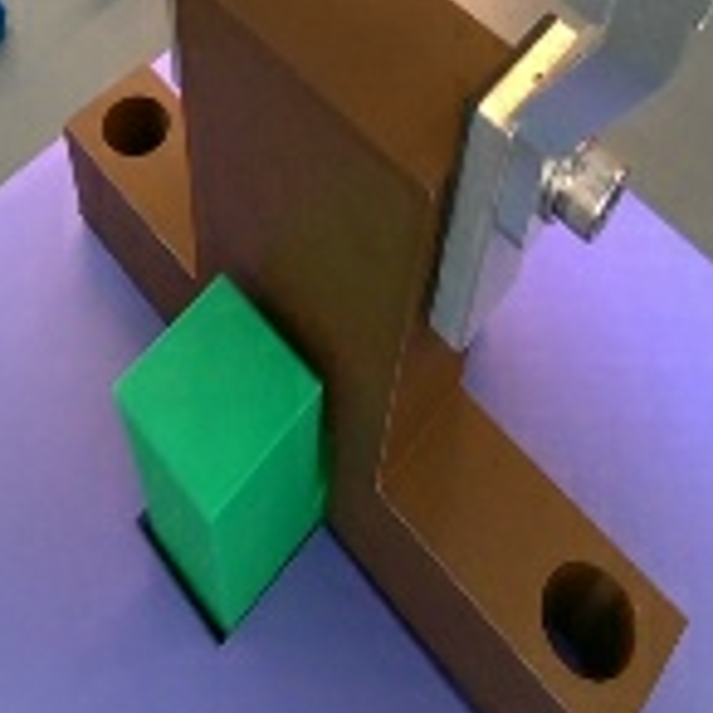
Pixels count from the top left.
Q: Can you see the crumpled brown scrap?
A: Nope
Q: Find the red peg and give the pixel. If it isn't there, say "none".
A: none
